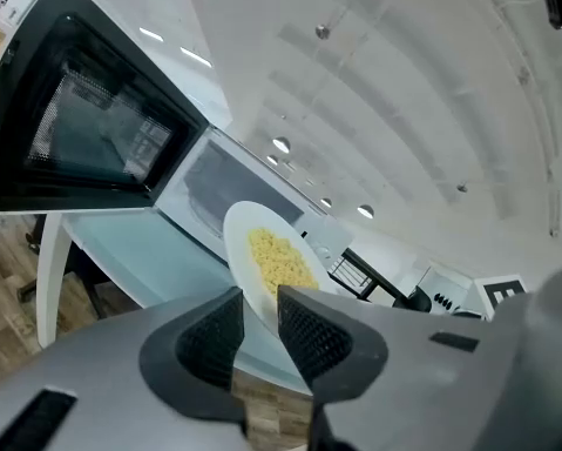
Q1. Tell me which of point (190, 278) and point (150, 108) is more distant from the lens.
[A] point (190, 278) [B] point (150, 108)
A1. [A] point (190, 278)

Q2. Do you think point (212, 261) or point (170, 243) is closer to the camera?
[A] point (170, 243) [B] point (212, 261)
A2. [A] point (170, 243)

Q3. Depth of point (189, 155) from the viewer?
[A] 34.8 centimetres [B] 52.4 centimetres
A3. [A] 34.8 centimetres

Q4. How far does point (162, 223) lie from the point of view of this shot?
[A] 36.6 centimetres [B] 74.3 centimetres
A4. [A] 36.6 centimetres

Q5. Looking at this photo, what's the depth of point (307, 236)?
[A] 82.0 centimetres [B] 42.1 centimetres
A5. [B] 42.1 centimetres

